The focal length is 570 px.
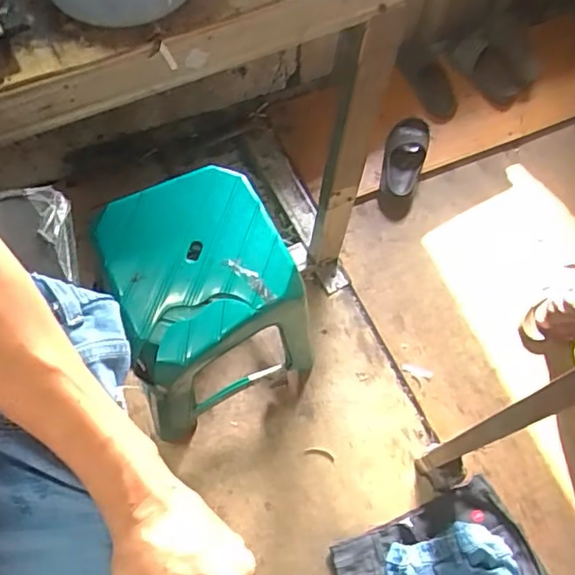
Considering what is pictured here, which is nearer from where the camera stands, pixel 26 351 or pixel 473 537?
pixel 26 351

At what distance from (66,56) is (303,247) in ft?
2.805

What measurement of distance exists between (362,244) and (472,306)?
1.066 ft

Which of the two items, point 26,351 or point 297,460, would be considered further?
point 297,460

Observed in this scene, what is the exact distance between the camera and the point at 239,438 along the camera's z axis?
1259mm

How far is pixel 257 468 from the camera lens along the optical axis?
1.250 meters

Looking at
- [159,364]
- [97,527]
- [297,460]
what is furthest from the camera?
[297,460]

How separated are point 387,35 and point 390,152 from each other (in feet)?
2.366

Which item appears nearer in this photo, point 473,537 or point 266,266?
point 266,266

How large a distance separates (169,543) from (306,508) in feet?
3.083

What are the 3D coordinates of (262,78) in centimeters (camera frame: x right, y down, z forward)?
(-6.4, -53.9, 146.9)

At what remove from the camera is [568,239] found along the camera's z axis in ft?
4.996

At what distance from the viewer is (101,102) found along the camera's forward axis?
637 mm

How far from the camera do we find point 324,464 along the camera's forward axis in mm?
1263

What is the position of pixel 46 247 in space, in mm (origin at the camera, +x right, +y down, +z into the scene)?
(-186, -31, 441)

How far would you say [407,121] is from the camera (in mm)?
1537

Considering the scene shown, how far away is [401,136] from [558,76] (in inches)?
23.33

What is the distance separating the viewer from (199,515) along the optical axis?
37.7 centimetres

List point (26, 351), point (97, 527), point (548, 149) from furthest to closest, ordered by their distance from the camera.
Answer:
point (548, 149) → point (97, 527) → point (26, 351)

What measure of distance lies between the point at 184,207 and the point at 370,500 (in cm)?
75.9

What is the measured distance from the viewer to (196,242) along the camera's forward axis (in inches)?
35.82

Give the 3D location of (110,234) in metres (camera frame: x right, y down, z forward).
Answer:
(-0.280, -0.084, 0.904)

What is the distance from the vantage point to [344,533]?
1.209 m
